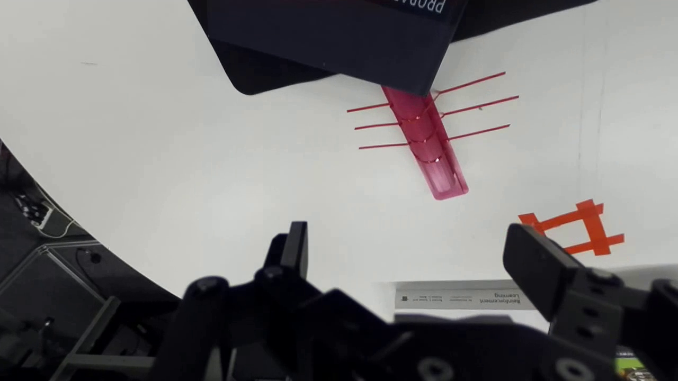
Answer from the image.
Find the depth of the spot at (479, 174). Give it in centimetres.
44.7 cm

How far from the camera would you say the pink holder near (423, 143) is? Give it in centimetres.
39.9 cm

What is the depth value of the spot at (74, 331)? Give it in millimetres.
2953 mm

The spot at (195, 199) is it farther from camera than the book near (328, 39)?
Yep

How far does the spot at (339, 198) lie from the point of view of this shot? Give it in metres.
0.512 m

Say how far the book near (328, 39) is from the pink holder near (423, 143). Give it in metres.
0.155 m

